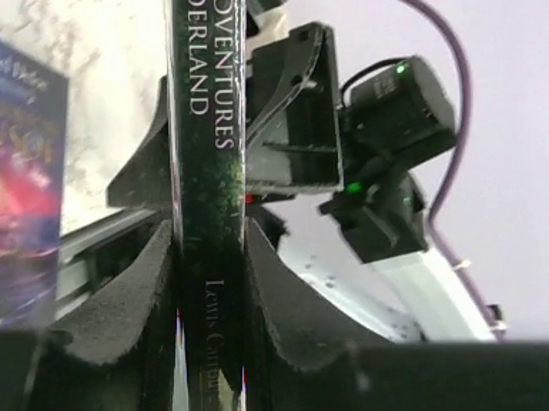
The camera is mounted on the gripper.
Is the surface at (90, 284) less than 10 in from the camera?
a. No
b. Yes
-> a
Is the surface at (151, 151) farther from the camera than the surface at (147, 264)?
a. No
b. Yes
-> b
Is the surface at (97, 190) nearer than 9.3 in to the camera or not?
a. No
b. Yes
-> a
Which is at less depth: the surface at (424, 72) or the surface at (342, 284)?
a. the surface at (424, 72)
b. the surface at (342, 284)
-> a
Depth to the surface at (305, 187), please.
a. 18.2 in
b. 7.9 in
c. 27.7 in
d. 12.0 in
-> d
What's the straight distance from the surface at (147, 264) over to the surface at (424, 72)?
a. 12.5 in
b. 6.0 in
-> a
